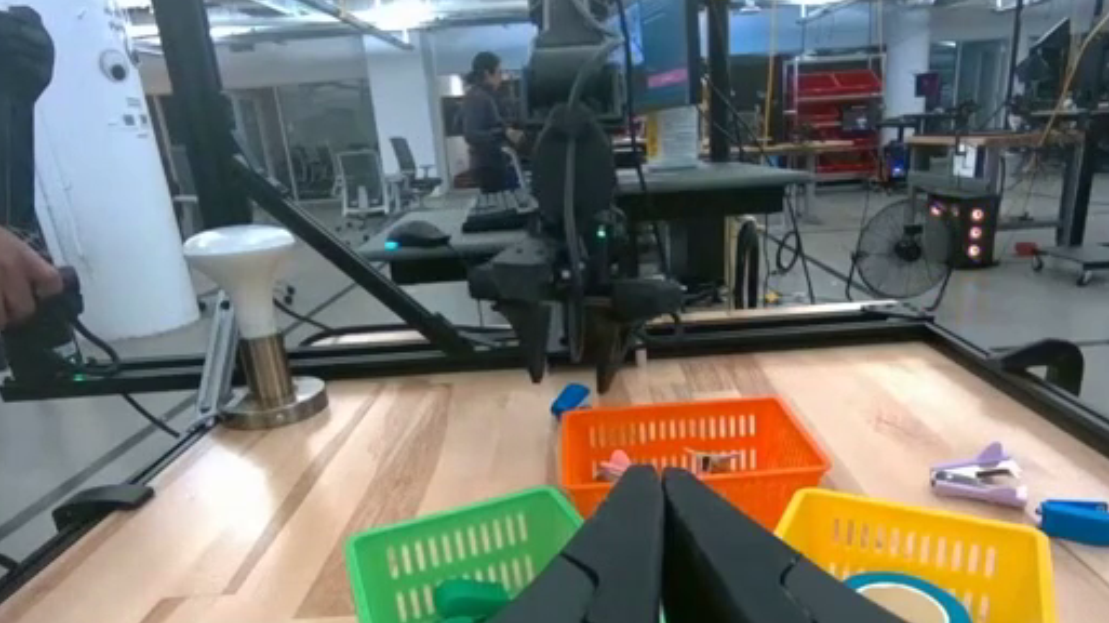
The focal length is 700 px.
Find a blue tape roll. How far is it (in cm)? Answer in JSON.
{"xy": [898, 580], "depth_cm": 33.6}
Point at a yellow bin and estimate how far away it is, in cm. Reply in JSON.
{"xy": [984, 557], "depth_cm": 32.8}
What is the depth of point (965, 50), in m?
3.915
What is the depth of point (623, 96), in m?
0.566
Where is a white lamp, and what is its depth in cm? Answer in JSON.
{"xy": [234, 254], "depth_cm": 59.6}
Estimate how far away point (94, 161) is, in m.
3.123
